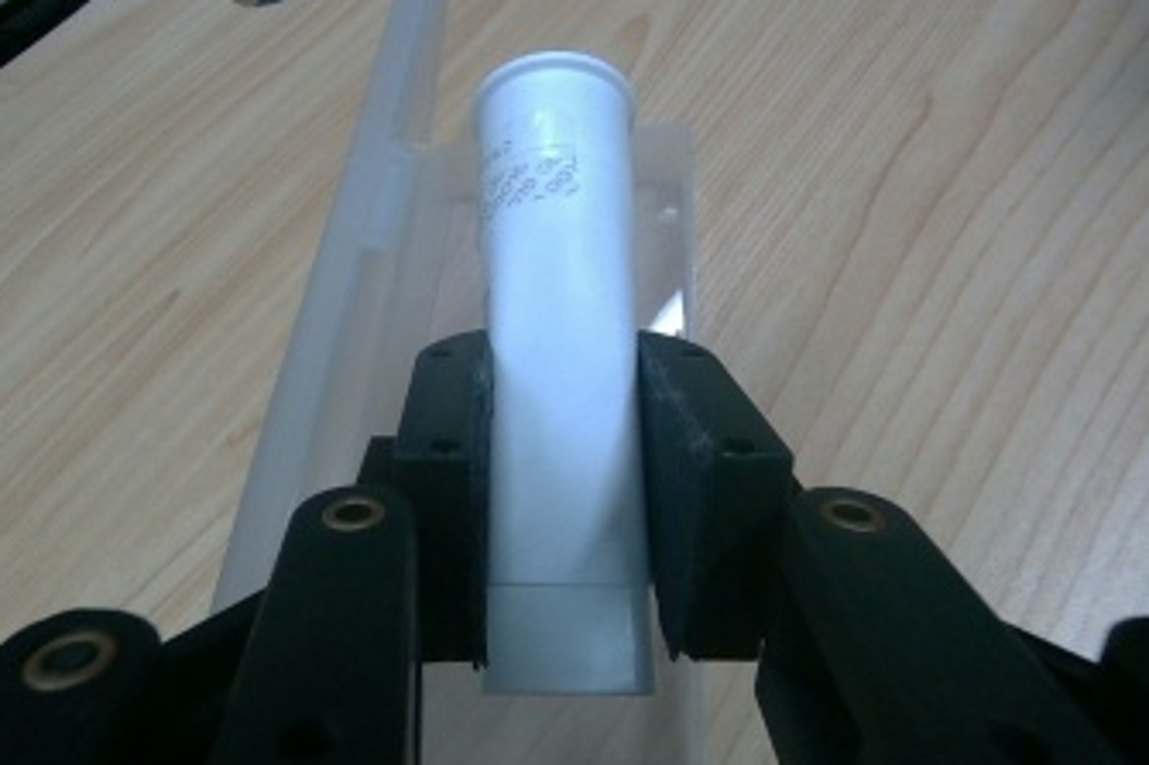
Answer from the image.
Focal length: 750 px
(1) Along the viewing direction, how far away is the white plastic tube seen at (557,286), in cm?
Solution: ~10.1 centimeters.
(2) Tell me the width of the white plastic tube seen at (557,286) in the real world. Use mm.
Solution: ~19 millimeters.
